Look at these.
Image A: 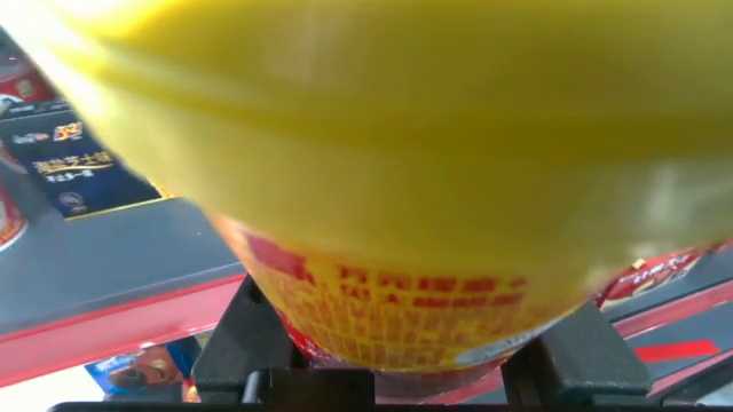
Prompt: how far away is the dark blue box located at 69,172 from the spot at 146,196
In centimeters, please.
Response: 6.1

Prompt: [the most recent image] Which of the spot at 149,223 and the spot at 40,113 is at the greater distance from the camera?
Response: spot at 149,223

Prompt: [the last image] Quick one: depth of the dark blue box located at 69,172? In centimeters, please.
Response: 32.4

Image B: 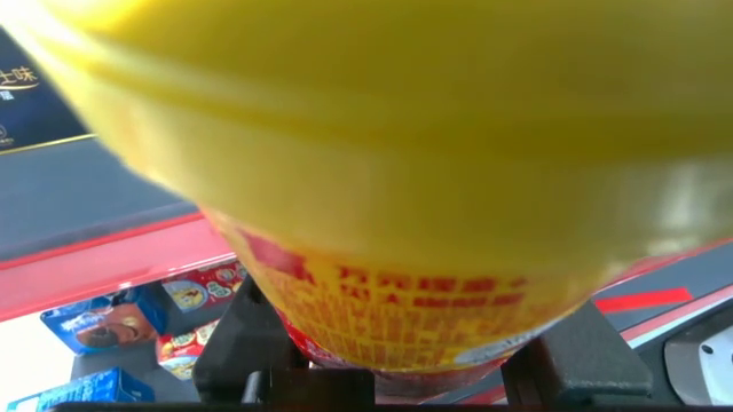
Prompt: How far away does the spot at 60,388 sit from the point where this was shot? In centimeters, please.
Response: 49.3

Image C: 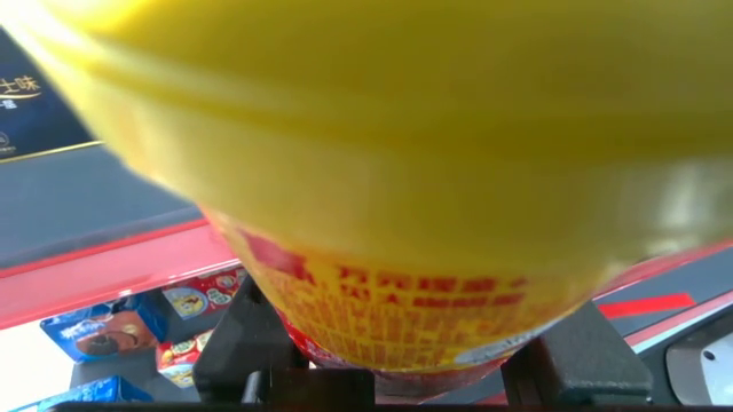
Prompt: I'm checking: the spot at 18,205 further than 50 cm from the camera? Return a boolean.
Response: false

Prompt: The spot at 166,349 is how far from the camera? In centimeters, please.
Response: 54.6

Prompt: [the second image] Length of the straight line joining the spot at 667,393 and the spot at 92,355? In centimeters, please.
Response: 74.6

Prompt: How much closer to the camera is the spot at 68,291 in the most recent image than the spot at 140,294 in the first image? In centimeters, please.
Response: 4.7

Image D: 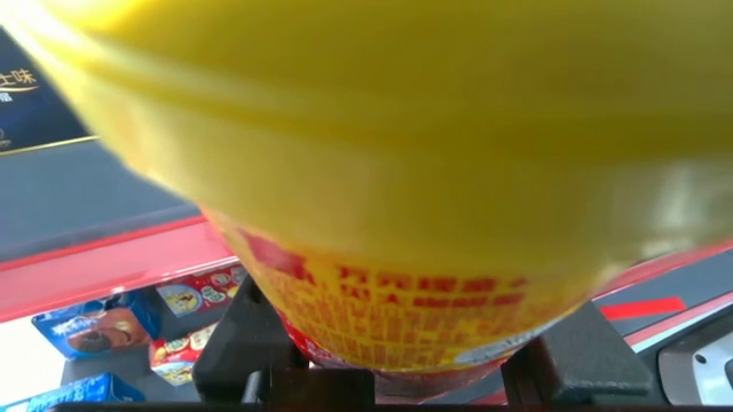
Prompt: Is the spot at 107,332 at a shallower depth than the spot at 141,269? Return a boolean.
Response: false

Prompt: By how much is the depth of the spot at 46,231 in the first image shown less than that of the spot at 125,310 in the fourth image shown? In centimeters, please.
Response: 22.2

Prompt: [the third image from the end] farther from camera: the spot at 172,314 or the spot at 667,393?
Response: spot at 172,314

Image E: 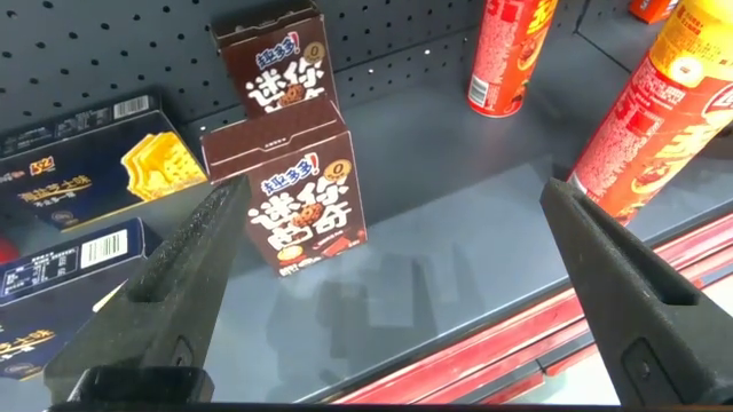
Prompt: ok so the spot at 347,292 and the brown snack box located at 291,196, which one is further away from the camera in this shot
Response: spot at 347,292

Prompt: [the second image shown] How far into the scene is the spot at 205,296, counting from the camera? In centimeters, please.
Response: 64.1

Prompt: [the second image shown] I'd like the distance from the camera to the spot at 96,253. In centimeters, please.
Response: 24.6

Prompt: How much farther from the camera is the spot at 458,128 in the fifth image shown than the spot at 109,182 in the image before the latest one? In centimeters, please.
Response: 15.9

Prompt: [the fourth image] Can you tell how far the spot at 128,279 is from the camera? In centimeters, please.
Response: 25.6

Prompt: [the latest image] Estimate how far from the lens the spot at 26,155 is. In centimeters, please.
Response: 31.9

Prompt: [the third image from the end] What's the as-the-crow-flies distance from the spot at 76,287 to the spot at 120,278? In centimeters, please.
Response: 2.7

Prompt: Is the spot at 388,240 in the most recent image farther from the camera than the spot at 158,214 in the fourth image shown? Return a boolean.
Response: true

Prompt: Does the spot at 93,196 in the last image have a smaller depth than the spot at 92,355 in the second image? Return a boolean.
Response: true

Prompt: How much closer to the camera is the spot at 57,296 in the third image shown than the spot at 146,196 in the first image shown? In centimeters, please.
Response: 11.3

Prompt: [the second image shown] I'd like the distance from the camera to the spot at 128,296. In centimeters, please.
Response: 56.6

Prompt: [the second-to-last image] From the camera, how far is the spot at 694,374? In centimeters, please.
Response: 28.3

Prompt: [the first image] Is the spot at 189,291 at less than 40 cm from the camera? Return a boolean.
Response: true

